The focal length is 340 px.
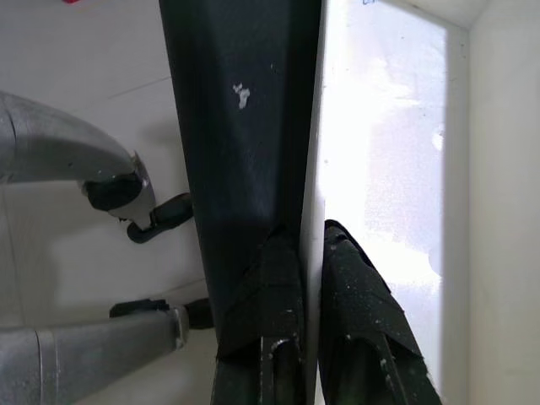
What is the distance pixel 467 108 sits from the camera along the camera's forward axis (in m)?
0.189

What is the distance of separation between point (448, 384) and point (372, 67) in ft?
0.507

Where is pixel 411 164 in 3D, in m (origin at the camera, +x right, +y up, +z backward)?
(0.070, 0.017, -0.170)

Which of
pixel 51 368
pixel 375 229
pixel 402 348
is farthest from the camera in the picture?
pixel 51 368

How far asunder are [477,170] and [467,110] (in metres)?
0.035

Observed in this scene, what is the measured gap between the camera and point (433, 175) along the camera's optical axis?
0.173 metres

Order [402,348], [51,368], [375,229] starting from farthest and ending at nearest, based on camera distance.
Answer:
1. [51,368]
2. [375,229]
3. [402,348]

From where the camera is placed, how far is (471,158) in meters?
0.182

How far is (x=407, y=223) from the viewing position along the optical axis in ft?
0.534

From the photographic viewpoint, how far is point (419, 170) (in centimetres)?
17.1

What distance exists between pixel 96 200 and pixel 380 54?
1.435ft

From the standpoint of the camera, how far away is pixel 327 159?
7.9 cm

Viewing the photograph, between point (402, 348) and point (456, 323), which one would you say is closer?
point (402, 348)

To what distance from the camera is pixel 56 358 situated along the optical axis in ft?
1.016

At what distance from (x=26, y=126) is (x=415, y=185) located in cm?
36.3

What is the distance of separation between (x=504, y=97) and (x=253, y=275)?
0.556 ft

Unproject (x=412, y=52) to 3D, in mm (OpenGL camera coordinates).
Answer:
(76, 78, -183)

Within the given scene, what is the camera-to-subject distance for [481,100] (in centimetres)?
18.3

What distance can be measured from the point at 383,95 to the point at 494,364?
136 millimetres

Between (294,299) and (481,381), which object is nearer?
(294,299)

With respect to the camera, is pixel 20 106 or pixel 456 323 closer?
pixel 456 323

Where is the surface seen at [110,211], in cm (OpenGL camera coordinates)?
(-24.2, -2.0, -51.9)

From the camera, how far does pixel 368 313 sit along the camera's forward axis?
6.4 centimetres
